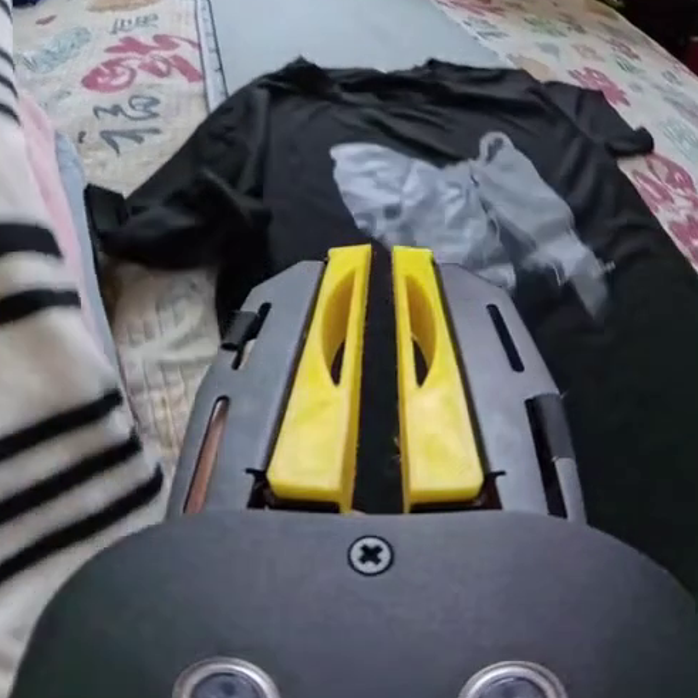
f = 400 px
Query: Distance of pixel column 586, row 157 relative to pixel column 285, row 179 (mm)? Number only.
Result: 465
Query: depth of pixel column 277, row 556
[mm] Number only.
Result: 56
Query: Camera distance of pixel column 285, row 179 (mm)? Number only.
Result: 421
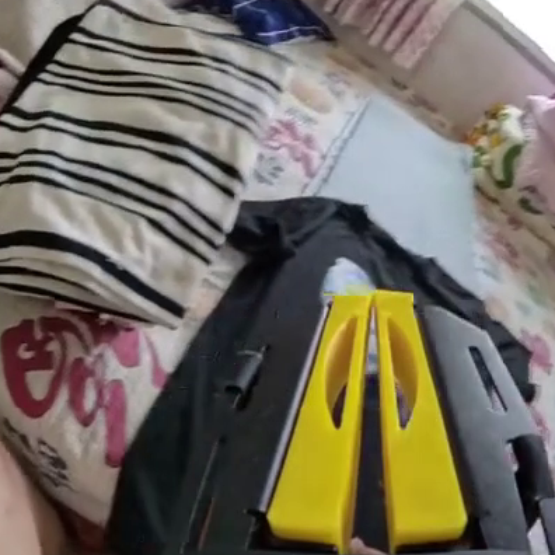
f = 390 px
Query: Distance of pixel column 531, row 352 relative to pixel column 135, row 149 (mm)? Number only.
Result: 1132
Query: depth of pixel column 135, row 149
[mm] Number only.
Result: 449
Query: Camera distance of pixel column 478, row 187 (mm)? Number only.
Result: 1613
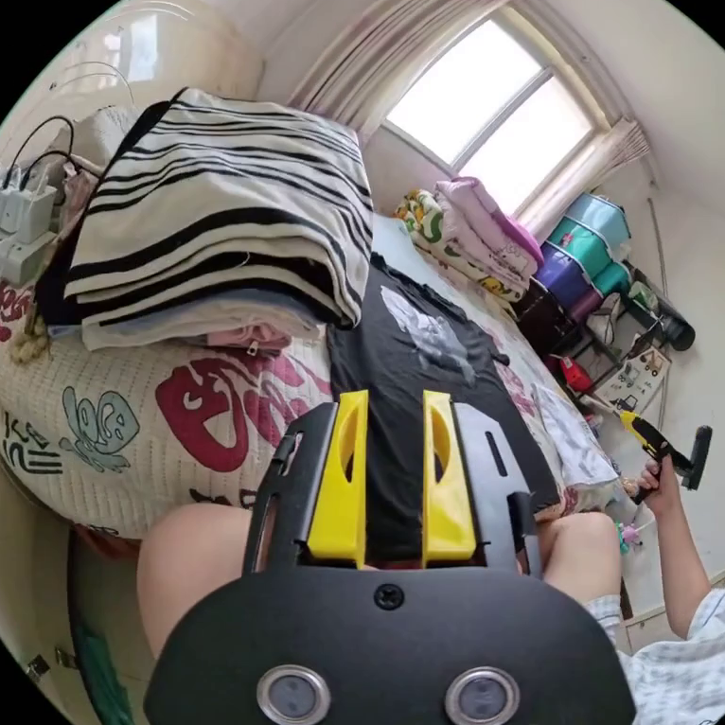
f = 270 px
Query: Distance of pixel column 336, row 210 relative to pixel column 375, row 525 (mm)? Number only.
Result: 351
Query: depth of pixel column 222, row 410
[mm] Number only.
Result: 274
Query: Camera distance of pixel column 336, row 210 (mm)? Number only.
Result: 250
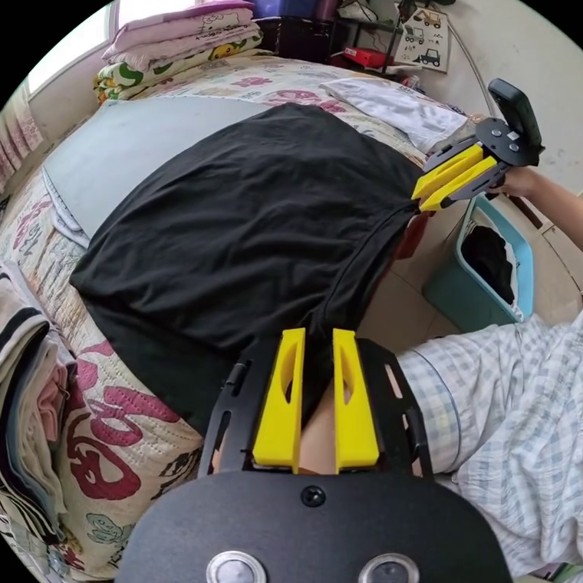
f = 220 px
Query: Distance of pixel column 446, row 323 relative to pixel column 437, row 226 (mm)? Number only.
Result: 603
Query: depth of pixel column 446, row 323
[mm] Number only.
Result: 891
Query: Camera distance of pixel column 327, row 304 (mm)? Number only.
Result: 242
